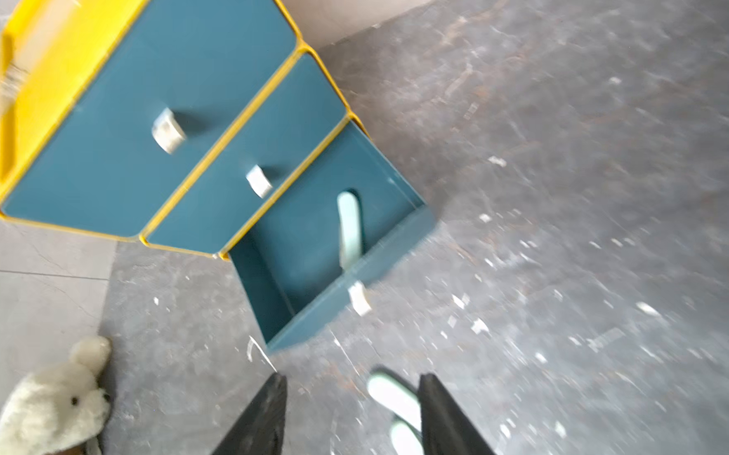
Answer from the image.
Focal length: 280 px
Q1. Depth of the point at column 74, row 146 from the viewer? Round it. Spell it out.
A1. fourteen centimetres

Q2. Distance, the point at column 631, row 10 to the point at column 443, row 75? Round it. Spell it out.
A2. sixteen centimetres

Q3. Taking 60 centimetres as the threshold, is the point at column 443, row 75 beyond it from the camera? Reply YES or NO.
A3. NO

